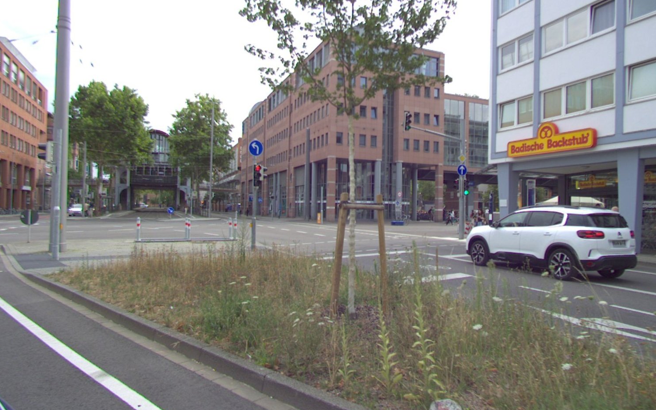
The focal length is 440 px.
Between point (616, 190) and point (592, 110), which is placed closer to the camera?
point (592, 110)

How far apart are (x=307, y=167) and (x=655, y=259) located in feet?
137

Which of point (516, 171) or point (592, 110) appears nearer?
point (592, 110)

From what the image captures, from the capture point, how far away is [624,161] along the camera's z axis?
15546 millimetres

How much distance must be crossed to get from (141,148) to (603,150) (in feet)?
176

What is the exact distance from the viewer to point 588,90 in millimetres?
16650

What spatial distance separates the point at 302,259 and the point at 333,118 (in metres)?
37.8

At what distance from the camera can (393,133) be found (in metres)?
51.3

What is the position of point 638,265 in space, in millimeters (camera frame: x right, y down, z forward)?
(6110, 1159, 8318)

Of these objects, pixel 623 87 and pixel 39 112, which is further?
pixel 39 112

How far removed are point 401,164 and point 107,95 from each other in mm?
34367

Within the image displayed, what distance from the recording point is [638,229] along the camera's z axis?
27.7ft

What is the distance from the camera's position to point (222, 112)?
69062mm

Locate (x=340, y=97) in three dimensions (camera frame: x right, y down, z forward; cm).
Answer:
(17, -133, 562)

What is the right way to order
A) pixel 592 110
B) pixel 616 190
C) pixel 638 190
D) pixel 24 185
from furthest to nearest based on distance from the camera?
pixel 24 185 > pixel 616 190 > pixel 592 110 > pixel 638 190

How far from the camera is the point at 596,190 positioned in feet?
66.5

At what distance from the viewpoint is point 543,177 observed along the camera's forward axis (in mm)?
24403

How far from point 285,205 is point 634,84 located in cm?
5304

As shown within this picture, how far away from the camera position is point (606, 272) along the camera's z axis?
8588 millimetres

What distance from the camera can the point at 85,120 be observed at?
49.1 metres

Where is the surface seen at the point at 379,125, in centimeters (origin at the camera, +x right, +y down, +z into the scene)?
(587, -876, 4921)

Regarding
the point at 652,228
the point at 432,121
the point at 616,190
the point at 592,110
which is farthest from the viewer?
the point at 432,121

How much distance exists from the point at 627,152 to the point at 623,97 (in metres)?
1.93
